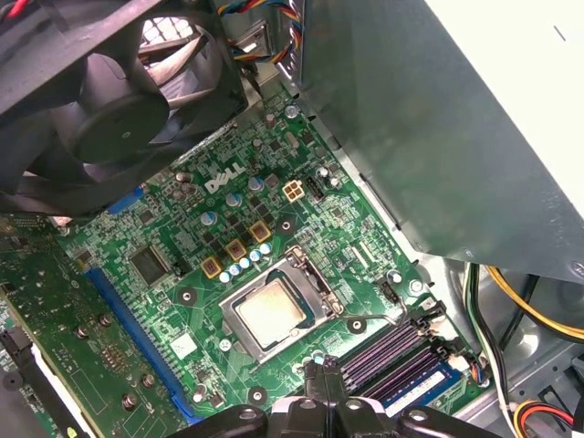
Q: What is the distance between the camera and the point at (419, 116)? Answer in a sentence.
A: The camera is 120 mm from the point at (419, 116).
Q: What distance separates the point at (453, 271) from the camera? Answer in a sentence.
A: The camera is 232 mm from the point at (453, 271).
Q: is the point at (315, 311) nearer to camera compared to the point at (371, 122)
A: No.
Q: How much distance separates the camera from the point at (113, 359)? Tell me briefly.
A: Somewhere near 184 mm.
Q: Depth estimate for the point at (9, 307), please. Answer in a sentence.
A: That's 150 mm.
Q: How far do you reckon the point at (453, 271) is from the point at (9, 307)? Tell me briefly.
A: Best guess: 238 mm.
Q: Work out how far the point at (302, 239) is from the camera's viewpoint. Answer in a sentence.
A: It's roughly 224 mm from the lens.
